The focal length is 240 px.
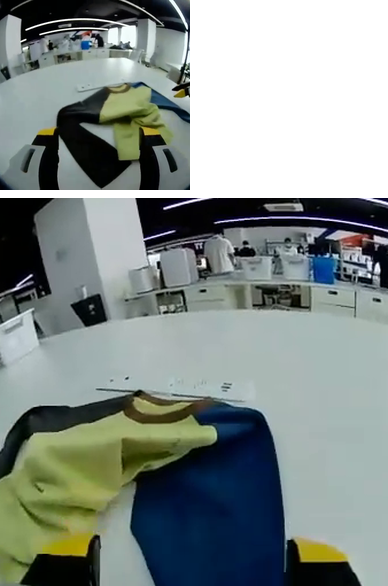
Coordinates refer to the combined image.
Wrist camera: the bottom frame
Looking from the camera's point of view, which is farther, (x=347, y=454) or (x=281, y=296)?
(x=281, y=296)

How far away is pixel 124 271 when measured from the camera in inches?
104.61

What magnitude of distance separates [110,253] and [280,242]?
4714 millimetres

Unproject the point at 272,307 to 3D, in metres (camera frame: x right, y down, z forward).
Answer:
(1.396, -1.549, 4.017)

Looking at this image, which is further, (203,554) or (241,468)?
(241,468)

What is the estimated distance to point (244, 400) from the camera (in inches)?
13.06

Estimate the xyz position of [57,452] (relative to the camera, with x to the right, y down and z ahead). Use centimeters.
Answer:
(-13.2, 5.4, 20.0)

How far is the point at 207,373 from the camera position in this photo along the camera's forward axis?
0.425 m

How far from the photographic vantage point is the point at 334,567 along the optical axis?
0.063 meters

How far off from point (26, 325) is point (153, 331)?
833mm

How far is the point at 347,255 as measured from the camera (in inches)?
155.27

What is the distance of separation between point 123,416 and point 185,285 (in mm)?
2160

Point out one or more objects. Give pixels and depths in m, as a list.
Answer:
- blue panel (215, 522): 0.173 m

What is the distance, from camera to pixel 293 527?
160 mm

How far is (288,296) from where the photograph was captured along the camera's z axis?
157.52 inches

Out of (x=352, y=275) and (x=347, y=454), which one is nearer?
(x=347, y=454)

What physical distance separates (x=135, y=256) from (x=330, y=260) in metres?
2.315

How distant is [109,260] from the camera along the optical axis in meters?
2.428
